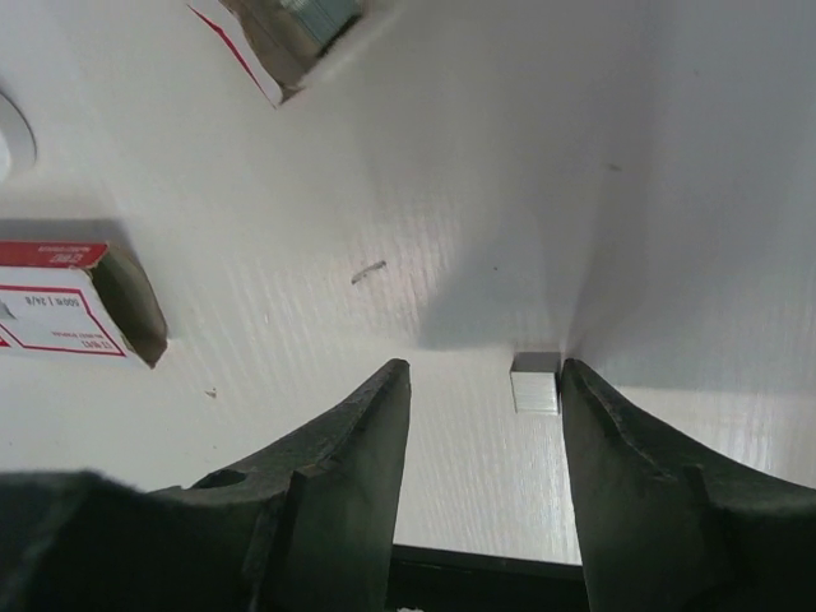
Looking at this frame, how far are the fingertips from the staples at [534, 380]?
1.4 centimetres.

